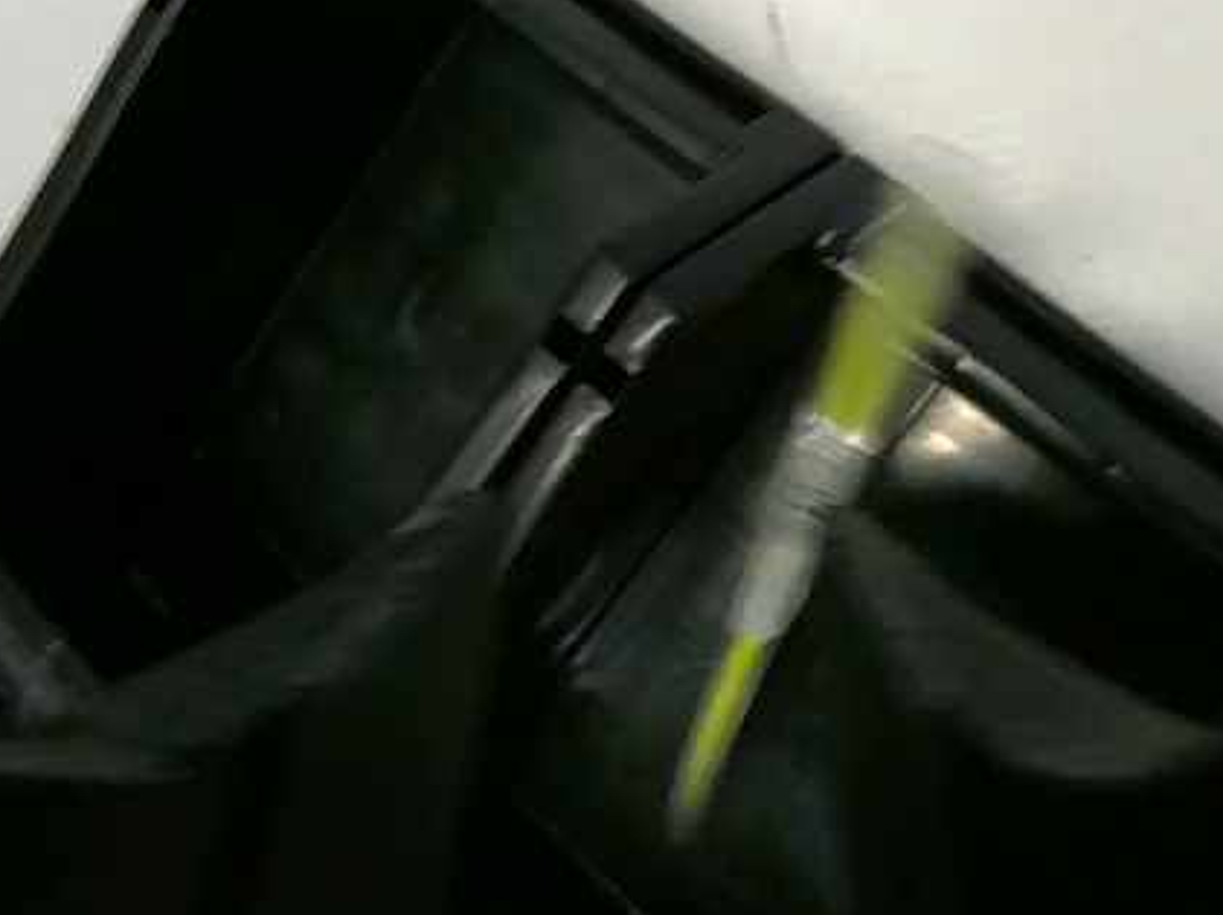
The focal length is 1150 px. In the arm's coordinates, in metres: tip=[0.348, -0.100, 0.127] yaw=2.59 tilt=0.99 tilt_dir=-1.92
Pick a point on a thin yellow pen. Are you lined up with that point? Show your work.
Thin yellow pen: pixel (814, 477)
Where the gripper would land if lowered vertically: (820, 513)
Gap right in the picture ≈ 0.002 m
Gap up in the picture ≈ 0.007 m
Picture right, in the arm's axes = (cos(yaw), sin(yaw)) = (cos(2.59), sin(2.59)) = (-0.852, 0.524)
Picture up, in the arm's axes = (-sin(yaw), cos(yaw)) = (-0.524, -0.852)
Move = gap right × picture right + gap up × picture up = 0.002 × (-0.852, 0.524) + 0.007 × (-0.524, -0.852) = (-0.005, -0.005) m
Target = tip + move = (0.348, -0.100) + (-0.005, -0.005) = (0.343, -0.105) m
Distance to move = √((-0.005)² + (-0.005)²) = 0.007 m
Lined up (within 0.02 m)? 0.007 < 0.02, so yes
